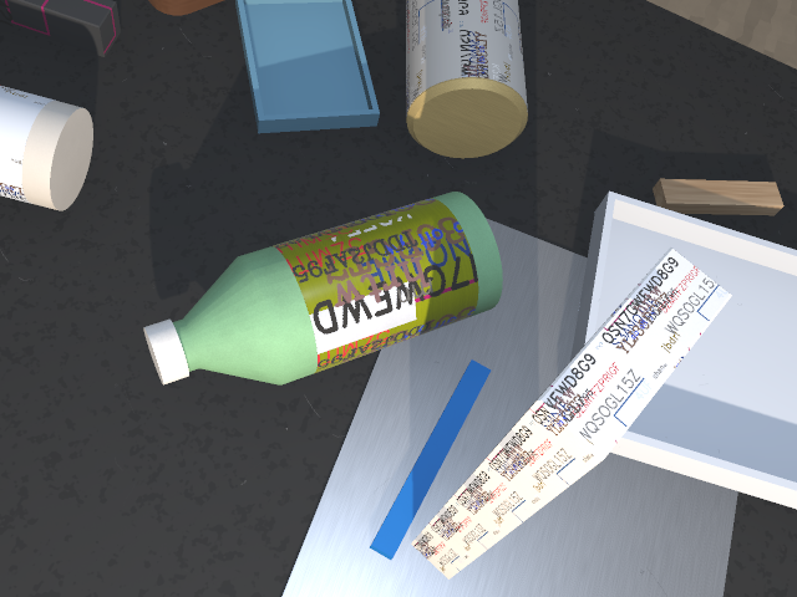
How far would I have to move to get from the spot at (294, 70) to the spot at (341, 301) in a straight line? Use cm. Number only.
21
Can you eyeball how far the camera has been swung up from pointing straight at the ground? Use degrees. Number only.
29
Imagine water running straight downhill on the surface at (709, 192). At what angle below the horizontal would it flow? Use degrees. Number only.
0
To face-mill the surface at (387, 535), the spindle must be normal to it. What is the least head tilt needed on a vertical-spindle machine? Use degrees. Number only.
0
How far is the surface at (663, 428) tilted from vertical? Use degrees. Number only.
90
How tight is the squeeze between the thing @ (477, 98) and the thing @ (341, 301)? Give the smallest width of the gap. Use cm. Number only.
6
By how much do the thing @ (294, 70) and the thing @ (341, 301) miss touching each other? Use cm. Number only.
9
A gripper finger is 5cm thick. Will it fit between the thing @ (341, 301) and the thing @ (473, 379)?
No
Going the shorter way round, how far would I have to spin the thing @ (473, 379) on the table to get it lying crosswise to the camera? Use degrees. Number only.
62
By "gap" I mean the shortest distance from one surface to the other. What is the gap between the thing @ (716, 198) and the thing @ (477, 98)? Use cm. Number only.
10
